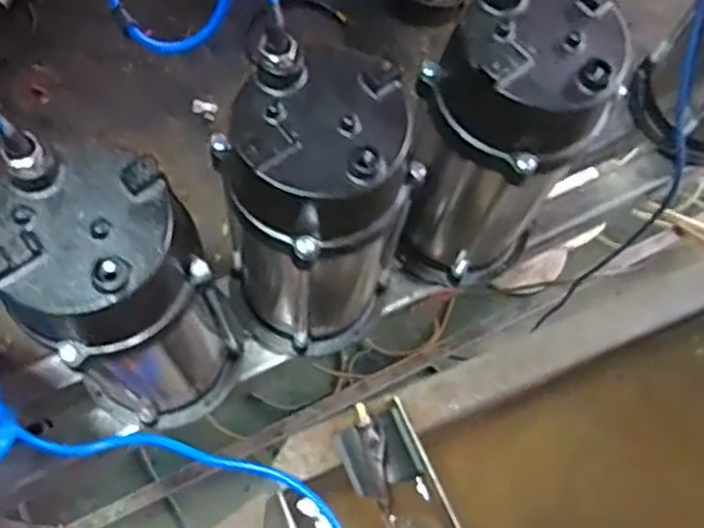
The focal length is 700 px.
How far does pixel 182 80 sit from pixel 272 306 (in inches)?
10.79

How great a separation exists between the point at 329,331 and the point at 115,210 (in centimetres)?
27.4

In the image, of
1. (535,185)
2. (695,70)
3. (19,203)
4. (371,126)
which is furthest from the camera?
(695,70)

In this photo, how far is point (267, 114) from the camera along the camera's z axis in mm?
430

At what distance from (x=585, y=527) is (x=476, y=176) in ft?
1.46

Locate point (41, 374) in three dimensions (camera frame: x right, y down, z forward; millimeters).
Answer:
(-273, 97, 596)

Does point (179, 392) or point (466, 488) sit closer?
point (179, 392)

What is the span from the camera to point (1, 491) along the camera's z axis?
22.27 inches

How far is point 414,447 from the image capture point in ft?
1.88

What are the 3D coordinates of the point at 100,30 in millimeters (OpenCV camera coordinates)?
(-266, -243, 757)

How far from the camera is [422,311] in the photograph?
1.47 metres

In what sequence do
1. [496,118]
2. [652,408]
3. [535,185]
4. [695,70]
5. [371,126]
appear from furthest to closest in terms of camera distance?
1. [652,408]
2. [695,70]
3. [535,185]
4. [496,118]
5. [371,126]

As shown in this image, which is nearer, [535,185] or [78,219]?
[78,219]

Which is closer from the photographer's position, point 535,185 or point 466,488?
point 535,185

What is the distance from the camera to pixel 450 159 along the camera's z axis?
0.56 meters

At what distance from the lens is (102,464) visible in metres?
1.18

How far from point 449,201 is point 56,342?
33.8cm

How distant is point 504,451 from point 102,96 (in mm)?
589

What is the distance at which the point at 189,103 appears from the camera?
2.360 ft

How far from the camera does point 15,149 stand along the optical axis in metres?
0.38

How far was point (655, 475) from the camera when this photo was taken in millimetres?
767

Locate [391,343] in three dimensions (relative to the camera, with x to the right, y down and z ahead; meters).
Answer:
(0.081, 0.169, 1.464)

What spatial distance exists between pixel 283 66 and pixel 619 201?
1.402ft
